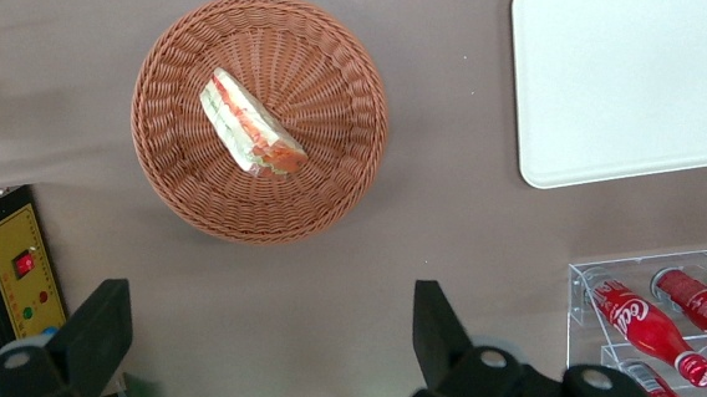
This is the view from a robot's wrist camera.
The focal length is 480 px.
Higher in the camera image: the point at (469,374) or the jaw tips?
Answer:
the jaw tips
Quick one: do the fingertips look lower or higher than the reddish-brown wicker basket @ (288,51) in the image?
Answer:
lower
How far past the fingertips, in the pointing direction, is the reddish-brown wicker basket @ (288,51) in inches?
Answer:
17.1 in
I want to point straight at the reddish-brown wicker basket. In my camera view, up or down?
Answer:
up
